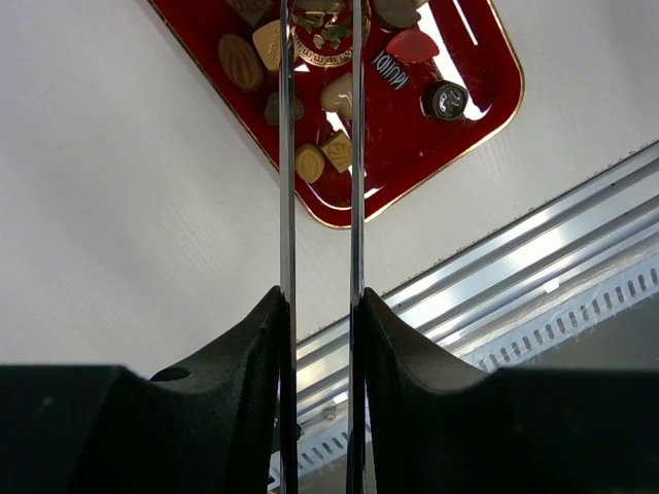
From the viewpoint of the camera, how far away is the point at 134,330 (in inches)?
12.68

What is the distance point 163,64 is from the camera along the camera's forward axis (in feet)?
0.840

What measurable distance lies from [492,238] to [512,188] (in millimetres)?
41

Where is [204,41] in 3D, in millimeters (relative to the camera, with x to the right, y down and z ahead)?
(-78, -128, 247)

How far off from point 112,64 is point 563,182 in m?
0.329

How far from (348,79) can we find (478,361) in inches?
10.33

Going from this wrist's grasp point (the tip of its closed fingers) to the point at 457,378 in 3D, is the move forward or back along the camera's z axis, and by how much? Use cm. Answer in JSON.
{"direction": "back", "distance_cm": 7.9}

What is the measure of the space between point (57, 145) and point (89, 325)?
0.457ft

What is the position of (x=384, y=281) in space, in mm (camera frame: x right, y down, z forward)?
(43, 26, 325)

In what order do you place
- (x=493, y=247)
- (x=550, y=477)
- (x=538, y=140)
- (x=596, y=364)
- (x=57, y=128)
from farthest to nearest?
(x=596, y=364)
(x=493, y=247)
(x=538, y=140)
(x=57, y=128)
(x=550, y=477)

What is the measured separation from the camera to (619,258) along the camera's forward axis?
335 millimetres

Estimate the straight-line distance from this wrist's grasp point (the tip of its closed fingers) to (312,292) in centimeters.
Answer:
17.5

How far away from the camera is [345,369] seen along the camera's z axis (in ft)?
1.160

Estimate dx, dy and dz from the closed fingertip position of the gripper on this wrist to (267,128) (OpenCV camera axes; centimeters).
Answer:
(-3.8, -9.8, 11.6)

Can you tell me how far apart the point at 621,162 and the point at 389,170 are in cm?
18.2

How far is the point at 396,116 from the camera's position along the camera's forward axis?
10.94 inches

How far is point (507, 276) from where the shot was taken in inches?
13.09

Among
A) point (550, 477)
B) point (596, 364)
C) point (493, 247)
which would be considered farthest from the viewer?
point (596, 364)

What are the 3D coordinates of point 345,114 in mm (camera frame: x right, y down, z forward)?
(10, -89, 267)

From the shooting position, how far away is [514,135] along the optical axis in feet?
0.958

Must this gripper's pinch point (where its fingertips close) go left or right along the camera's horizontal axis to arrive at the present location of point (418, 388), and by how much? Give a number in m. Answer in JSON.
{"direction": "right", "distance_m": 0.016}

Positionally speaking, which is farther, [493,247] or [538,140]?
[493,247]

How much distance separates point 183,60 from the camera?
25.6cm

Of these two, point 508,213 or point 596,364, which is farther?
point 596,364

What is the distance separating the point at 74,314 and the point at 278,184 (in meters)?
0.191

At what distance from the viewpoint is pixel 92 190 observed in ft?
0.919

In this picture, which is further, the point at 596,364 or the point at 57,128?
the point at 596,364
